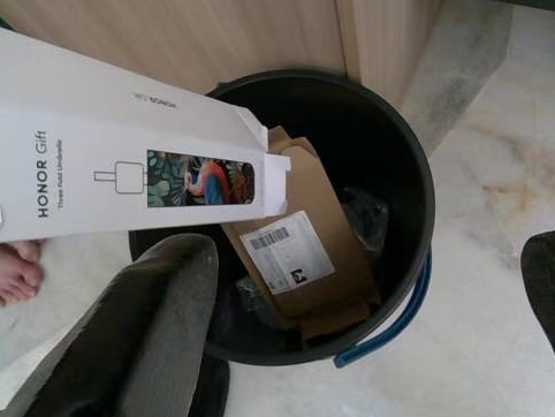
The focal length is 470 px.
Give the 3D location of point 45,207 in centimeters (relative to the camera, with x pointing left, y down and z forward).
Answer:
(10.6, 0.0, 21.9)

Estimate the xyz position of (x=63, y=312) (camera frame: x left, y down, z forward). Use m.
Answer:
(0.344, 0.169, 0.766)

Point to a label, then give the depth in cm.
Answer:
(297,251), 57.1 cm

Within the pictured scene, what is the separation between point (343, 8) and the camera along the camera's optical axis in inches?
15.07

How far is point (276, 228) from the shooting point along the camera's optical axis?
559mm

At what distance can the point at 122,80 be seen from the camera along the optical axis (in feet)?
0.957

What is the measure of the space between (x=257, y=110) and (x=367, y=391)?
0.394 m

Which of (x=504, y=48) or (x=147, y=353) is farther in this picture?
(x=504, y=48)

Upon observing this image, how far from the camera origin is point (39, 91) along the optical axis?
224 mm

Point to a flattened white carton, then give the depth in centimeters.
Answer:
[107, 165], 25.2 centimeters

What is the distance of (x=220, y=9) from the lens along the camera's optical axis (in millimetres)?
459

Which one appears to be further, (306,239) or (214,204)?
(306,239)

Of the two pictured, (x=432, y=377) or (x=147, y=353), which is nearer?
(x=147, y=353)

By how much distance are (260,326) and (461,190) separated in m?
0.345

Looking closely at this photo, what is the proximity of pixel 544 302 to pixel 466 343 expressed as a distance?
57.2 cm

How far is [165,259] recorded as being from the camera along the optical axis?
0.269ft

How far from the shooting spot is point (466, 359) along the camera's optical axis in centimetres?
59.7

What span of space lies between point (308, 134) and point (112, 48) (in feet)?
1.018

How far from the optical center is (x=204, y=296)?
0.095m
